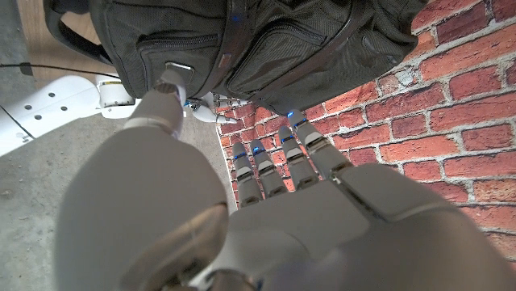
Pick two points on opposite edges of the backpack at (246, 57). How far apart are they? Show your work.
Actual size ≈ 46.7 cm
Edge pixels: (89, 57), (404, 57)
Apparent size = 404 − 89 = 315 px
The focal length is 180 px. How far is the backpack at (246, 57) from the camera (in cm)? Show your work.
Depth = focal length × actual size ÷ apparent size = 180 × 46.7 ÷ 315 = 26.7 cm
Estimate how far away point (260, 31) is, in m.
0.235
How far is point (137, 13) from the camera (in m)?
0.140
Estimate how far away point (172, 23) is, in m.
0.153
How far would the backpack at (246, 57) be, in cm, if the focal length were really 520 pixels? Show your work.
Depth = focal length × actual size ÷ apparent size = 520 × 46.7 ÷ 315 = 77.1 cm
